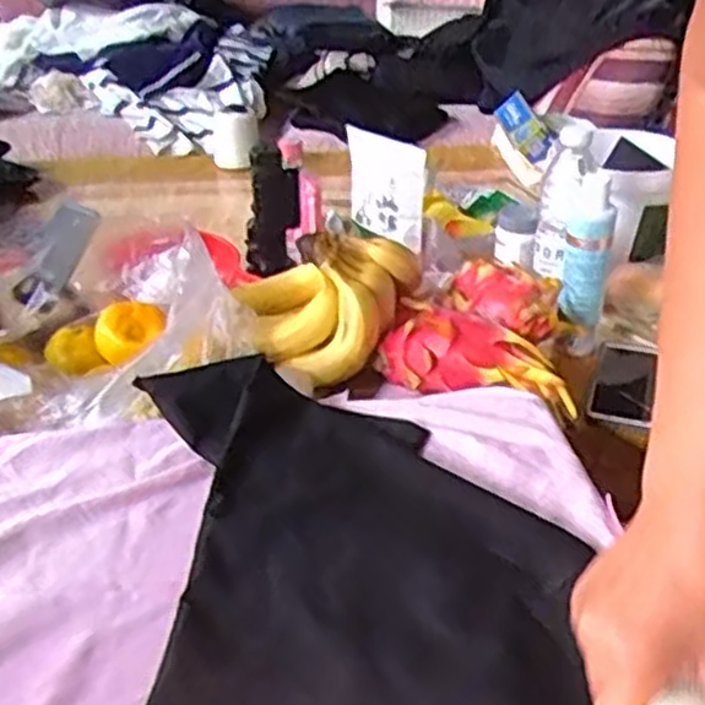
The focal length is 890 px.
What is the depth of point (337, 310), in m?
0.838
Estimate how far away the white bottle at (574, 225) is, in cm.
92.5
